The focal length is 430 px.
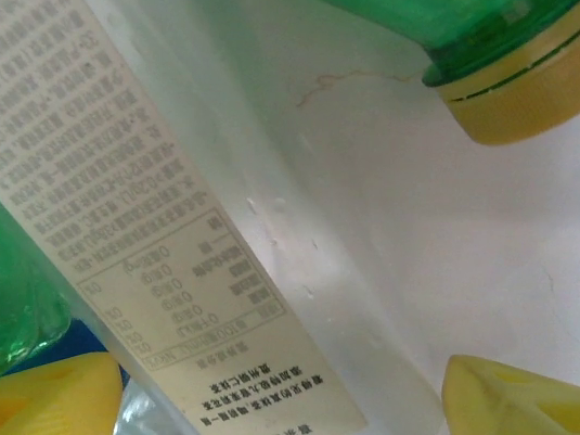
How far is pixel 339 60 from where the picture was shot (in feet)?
0.375

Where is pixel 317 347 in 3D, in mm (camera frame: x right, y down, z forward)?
(5, 24, 79)

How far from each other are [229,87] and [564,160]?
0.318 ft

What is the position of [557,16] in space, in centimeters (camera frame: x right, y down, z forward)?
(4.4, -3.3, 7.1)

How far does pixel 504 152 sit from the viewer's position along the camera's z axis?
0.402 ft

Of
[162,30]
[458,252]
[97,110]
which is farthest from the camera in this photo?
[458,252]

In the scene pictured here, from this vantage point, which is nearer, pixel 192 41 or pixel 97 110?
pixel 97 110

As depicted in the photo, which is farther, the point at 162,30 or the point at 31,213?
the point at 162,30

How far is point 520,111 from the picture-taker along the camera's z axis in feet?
0.257

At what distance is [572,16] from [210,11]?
80mm

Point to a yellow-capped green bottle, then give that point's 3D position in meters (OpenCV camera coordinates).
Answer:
(517,60), at (0.039, -0.027, 0.073)

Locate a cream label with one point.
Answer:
(149, 233)

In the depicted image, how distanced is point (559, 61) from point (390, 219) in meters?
0.065

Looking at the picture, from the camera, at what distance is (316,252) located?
0.135 metres

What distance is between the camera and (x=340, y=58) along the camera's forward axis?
4.49 inches

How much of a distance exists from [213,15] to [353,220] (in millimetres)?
70

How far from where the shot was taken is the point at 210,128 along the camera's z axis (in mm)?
121

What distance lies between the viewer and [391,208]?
0.129m

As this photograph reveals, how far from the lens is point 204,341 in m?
0.077
